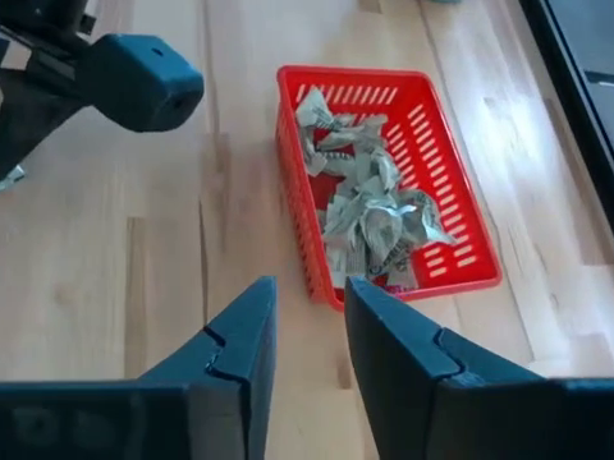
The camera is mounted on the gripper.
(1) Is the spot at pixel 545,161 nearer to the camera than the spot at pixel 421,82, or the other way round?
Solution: spot at pixel 421,82
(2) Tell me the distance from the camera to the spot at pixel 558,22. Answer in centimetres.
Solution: 44.6
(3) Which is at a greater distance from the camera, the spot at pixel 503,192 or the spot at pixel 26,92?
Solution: spot at pixel 503,192
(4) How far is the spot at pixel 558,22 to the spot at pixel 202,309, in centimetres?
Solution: 46.3
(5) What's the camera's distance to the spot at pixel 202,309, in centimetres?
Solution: 24.1
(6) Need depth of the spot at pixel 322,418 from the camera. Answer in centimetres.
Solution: 24.3
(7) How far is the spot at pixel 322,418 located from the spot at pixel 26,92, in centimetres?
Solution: 23.1
